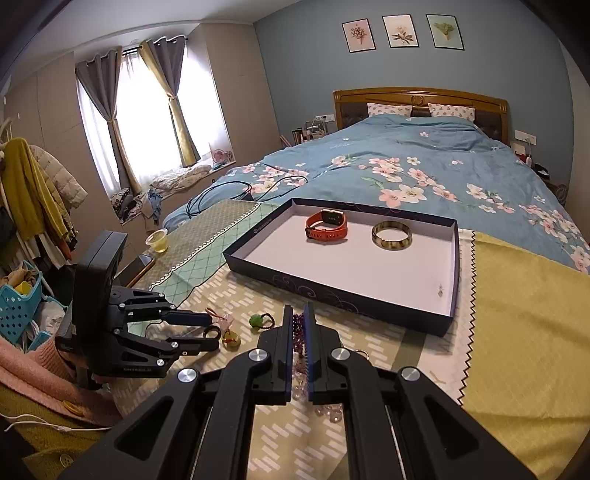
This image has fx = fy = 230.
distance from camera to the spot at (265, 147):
269.2 cm.
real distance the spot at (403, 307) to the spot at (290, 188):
76.8 cm.
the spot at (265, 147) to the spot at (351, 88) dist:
133.5 cm.
